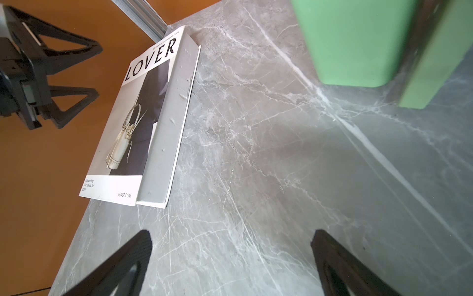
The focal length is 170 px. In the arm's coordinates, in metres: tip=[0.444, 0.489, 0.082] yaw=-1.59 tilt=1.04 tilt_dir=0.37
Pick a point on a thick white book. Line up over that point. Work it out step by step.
Thick white book: pixel (130, 174)
Where the gripper would land: (267, 235)
Error right in the image ≈ -0.153 m
Error up in the image ≈ 0.063 m
Image right, in the arm's axes = (cos(yaw), sin(yaw)) = (cos(-1.59), sin(-1.59)) = (-0.019, -1.000)
Image up, in the arm's axes = (-sin(yaw), cos(yaw)) = (1.000, -0.019)
Move = error right * image right + error up * image up = -0.153 * (-0.019, -1.000) + 0.063 * (1.000, -0.019) = (0.066, 0.152) m
New position = tip + move = (0.444, 0.489) + (0.066, 0.152) = (0.510, 0.641) m
Distance to move = sqrt(0.066^2 + 0.152^2) = 0.166 m
Already lined up (within 0.02 m)? 0.166 >= 0.02, so no
